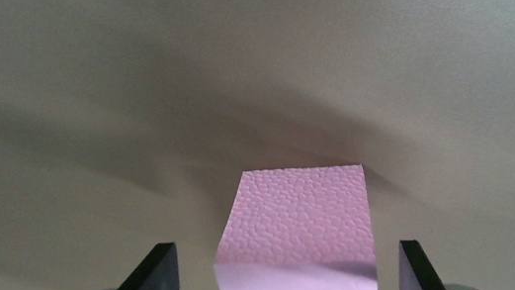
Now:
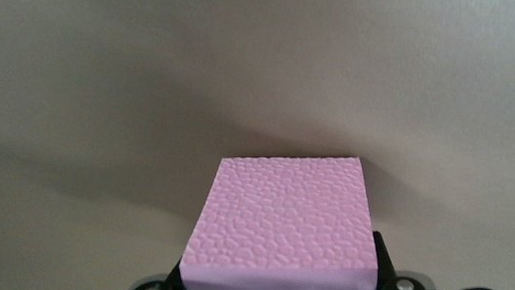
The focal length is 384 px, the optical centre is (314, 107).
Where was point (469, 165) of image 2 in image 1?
[473, 170]
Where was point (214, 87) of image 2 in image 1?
[230, 94]
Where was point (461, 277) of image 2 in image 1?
[463, 274]
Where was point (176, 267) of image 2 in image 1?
on the gripper
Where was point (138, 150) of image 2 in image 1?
[155, 153]
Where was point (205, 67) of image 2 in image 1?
[221, 76]
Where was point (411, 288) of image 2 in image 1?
on the gripper
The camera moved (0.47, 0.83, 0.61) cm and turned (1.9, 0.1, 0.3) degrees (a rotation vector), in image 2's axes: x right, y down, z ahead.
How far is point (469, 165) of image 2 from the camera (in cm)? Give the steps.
In image 1: (473, 170)
Lens distortion: small
Corrected for the turn = (473, 170) rotated by (-1.9, -0.1, -0.3) degrees = (474, 182)
Shift in y = 182 − 165 = 17 px
Pixels from centre = 182 − 107 = 75 px
Depth = (focal length × move down − pixels from centre × move ahead) ÷ shift = (384 × 0.83 − 75 × 0.61) ÷ 17 = (318.72 − 45.75) ÷ 17 = 272.97 ÷ 17 = 16.1 cm
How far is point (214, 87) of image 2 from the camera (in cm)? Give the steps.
In image 1: (230, 94)
Lens distortion: small
Corrected for the turn = (230, 94) rotated by (-1.9, -0.1, -0.3) degrees = (229, 107)
Shift in y = 107 − 87 = 20 px
Pixels from centre = 107 − 107 = 0 px
Depth = (focal length × move down − pixels from centre × move ahead) ÷ shift = (384 × 0.83 − 0 × 0.61) ÷ 20 = (318.72 − 0) ÷ 20 = 318.72 ÷ 20 = 15.9 cm
